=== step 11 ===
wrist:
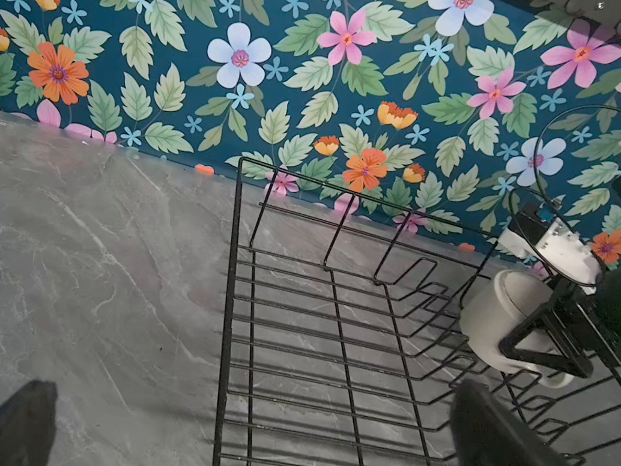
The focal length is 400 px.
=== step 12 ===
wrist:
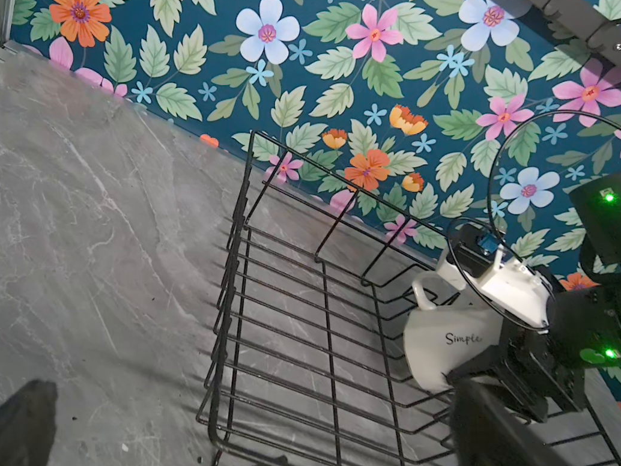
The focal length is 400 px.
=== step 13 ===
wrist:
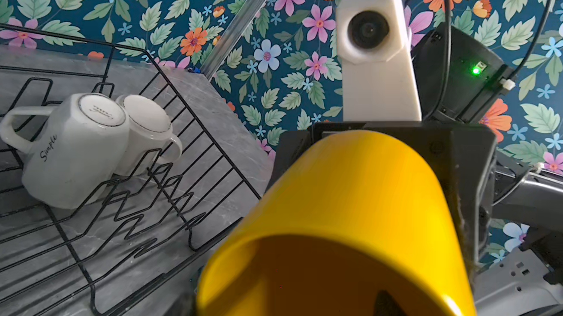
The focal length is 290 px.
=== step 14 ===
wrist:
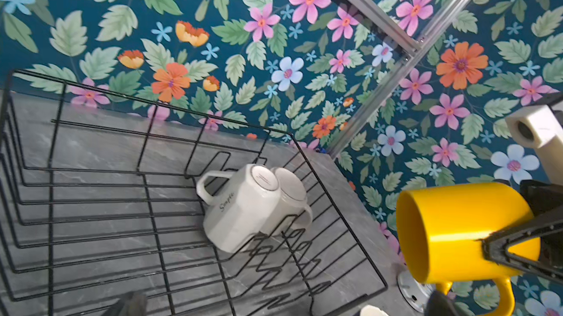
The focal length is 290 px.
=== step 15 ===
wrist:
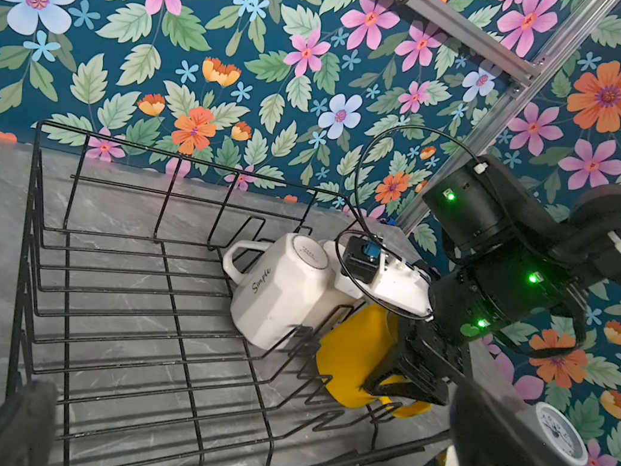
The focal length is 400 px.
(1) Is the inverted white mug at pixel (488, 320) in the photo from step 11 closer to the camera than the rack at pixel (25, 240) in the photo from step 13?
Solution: no
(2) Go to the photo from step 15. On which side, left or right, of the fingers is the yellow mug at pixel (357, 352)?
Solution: right
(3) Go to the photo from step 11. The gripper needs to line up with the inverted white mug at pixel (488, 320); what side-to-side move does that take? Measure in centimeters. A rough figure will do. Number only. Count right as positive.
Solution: 25
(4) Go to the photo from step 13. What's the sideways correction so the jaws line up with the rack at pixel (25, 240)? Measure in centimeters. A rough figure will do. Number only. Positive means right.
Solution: -28
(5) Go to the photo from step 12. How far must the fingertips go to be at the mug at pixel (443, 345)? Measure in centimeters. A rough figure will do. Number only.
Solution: 38
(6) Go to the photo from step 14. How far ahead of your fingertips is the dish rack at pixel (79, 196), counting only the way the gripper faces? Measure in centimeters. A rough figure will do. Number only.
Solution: 25
